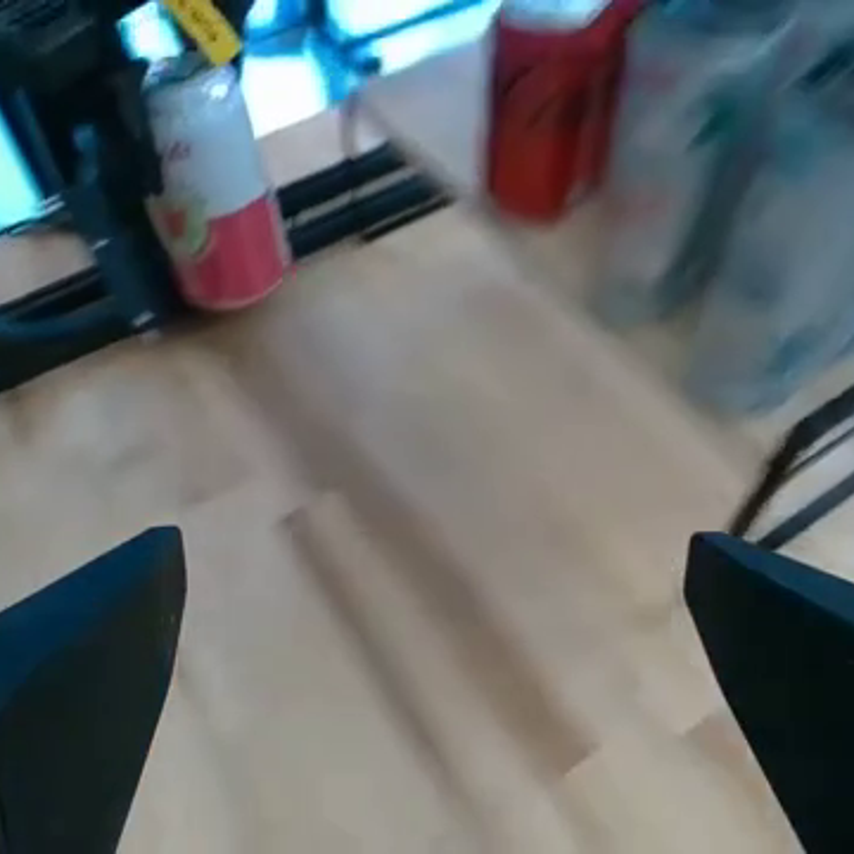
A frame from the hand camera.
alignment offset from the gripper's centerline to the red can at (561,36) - 0.075 m to the right; 0.103 m up
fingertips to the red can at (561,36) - 0.343 m
